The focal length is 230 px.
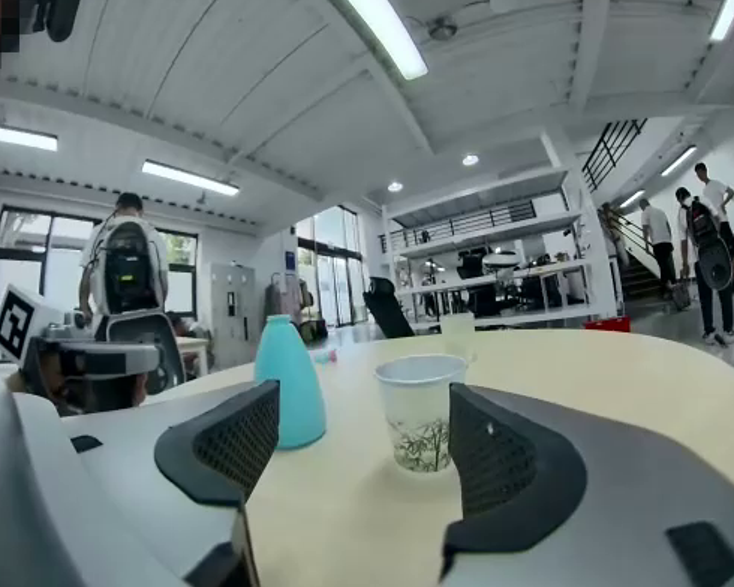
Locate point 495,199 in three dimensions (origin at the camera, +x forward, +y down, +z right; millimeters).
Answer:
(2157, -992, 1399)

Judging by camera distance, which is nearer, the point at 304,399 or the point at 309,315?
the point at 304,399

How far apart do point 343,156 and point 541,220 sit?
97.12 inches

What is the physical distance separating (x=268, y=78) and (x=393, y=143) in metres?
1.682

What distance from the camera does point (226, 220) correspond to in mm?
3881

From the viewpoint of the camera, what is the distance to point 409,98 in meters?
1.824

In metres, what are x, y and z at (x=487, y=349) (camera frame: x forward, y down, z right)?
(0.532, 0.144, 0.303)

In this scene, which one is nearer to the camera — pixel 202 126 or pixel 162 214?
pixel 202 126

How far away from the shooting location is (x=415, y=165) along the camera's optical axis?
2825 millimetres

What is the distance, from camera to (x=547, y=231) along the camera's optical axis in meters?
2.012

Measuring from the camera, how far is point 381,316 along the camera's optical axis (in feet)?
5.427

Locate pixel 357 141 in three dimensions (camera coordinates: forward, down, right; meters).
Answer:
(2.450, -1.884, -0.106)

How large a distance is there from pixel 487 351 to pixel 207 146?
3.098 meters

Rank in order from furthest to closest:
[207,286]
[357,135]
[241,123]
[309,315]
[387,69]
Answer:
1. [309,315]
2. [207,286]
3. [357,135]
4. [241,123]
5. [387,69]

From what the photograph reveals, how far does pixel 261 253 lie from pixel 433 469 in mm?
5242

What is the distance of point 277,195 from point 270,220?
39.76 inches

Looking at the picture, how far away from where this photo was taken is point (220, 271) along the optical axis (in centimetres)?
335.1

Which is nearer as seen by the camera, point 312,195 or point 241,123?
point 241,123

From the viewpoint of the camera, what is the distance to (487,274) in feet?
6.817

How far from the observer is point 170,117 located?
139.8cm

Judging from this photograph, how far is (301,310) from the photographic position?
5.315 metres

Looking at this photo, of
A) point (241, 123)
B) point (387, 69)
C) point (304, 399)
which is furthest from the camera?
point (241, 123)

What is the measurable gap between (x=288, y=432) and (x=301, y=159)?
10.548 feet
